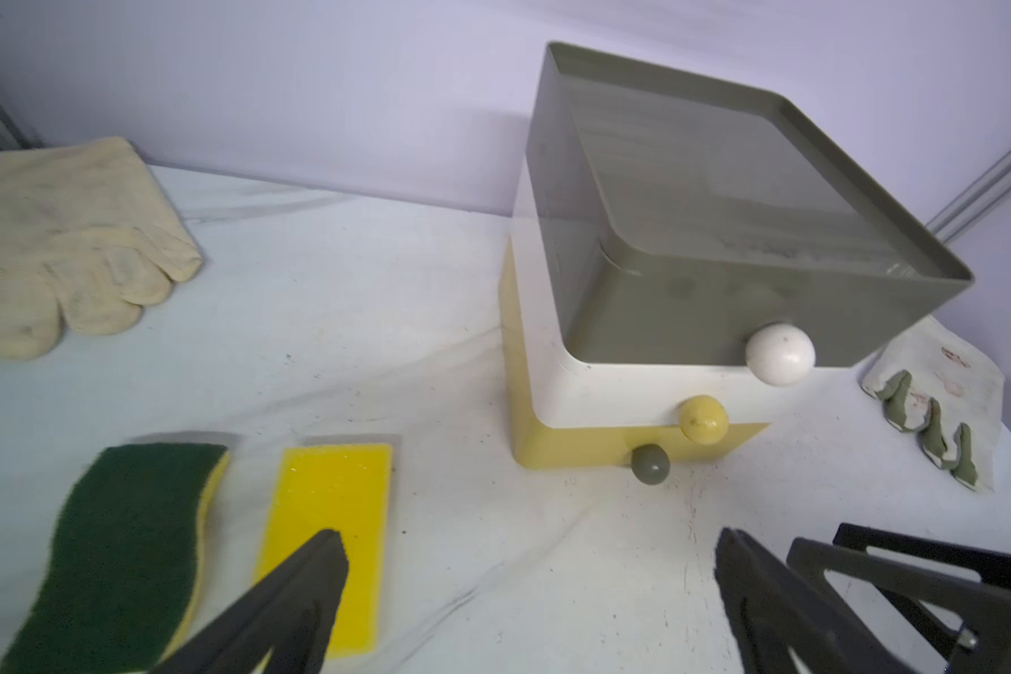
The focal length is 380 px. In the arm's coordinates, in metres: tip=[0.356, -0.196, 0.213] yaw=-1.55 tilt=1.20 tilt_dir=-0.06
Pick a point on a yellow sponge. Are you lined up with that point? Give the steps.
Yellow sponge: pixel (334, 480)
Going straight down, the gripper lands at: (466, 638)
Error right in the picture ≈ -0.099 m
Error up in the picture ≈ 0.076 m
Picture right, in the arm's axes = (cos(yaw), sin(yaw)) = (cos(-1.55), sin(-1.55)) = (0.021, -1.000)
Picture up, in the arm's axes = (-sin(yaw), cos(yaw)) = (1.000, 0.021)
Move = error right * picture right + error up * picture up = -0.099 * (0.021, -1.000) + 0.076 * (1.000, 0.021) = (0.074, 0.101) m
Target = tip + move = (0.356, -0.196) + (0.074, 0.101) = (0.430, -0.095) m
Length of the move = sqrt(0.074^2 + 0.101^2) = 0.125 m
Lined up (within 0.02 m)? 0.125 >= 0.02, so no
